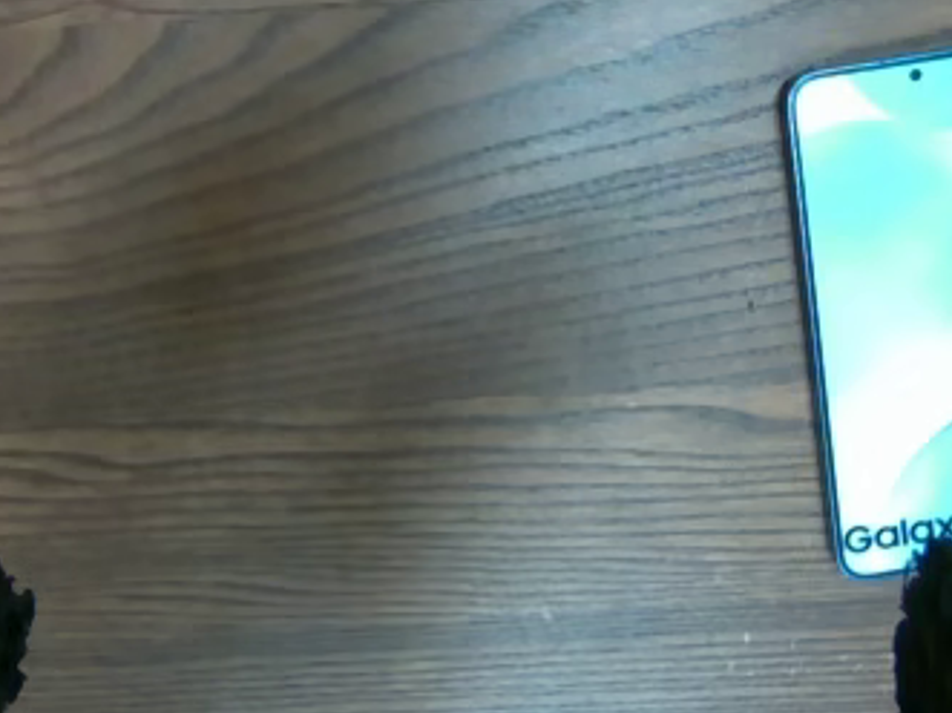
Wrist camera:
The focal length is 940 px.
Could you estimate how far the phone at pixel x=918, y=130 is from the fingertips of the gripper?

0.233 metres

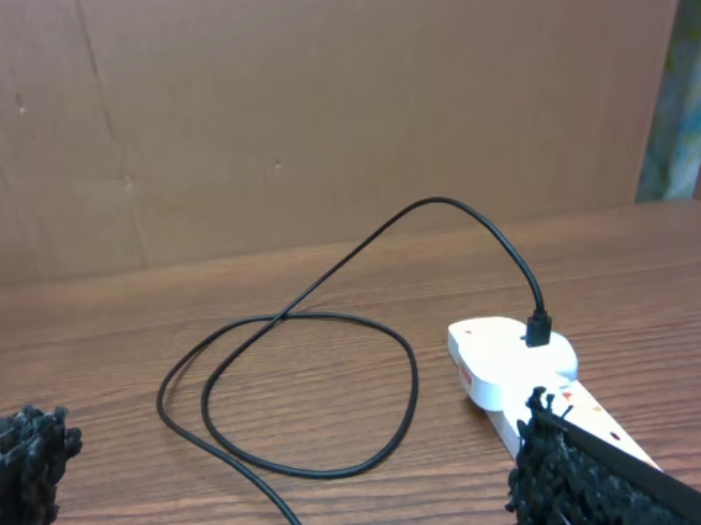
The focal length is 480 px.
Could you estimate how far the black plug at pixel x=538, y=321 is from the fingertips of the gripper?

0.254 metres

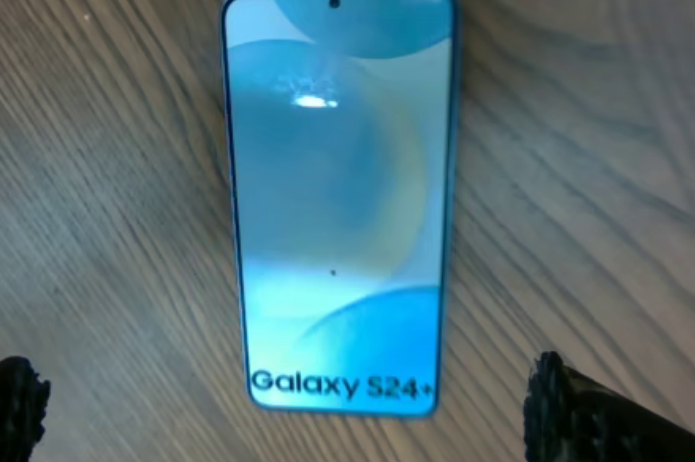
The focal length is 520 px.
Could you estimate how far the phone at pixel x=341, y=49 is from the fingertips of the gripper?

0.110 metres

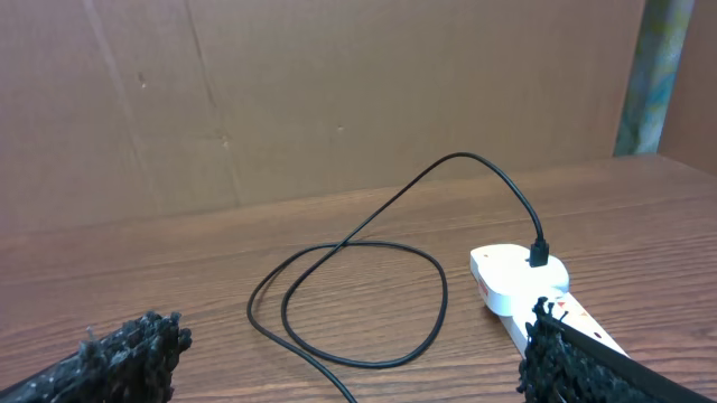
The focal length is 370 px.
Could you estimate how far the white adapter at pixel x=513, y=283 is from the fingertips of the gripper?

0.243 metres

